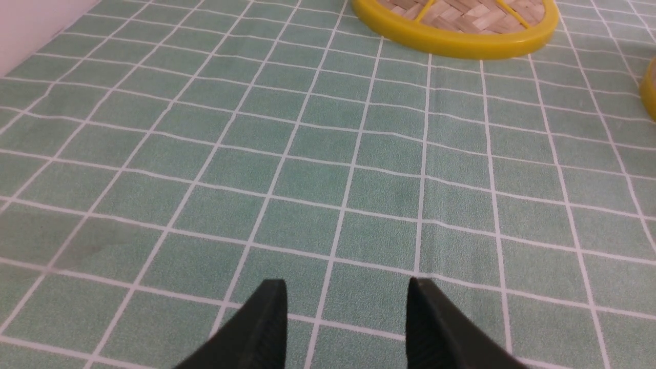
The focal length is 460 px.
* **the surface at (x=513, y=201)-to-surface at (x=152, y=92) depth gap (m):** 0.056
* **the surface at (x=465, y=169) z-depth (m):** 0.325
* **closer: the surface at (x=397, y=118) or the surface at (x=637, y=328):** surface at (x=637, y=328)
* **the surface at (x=101, y=92) depth value (m):** 0.357
* **measured depth of the surface at (x=510, y=20) (m):** 0.459
* **the surface at (x=637, y=328) → the surface at (x=397, y=118) length (m):** 0.206
* **straight-line distance the surface at (x=513, y=201) to the surface at (x=101, y=92) (m):** 0.312
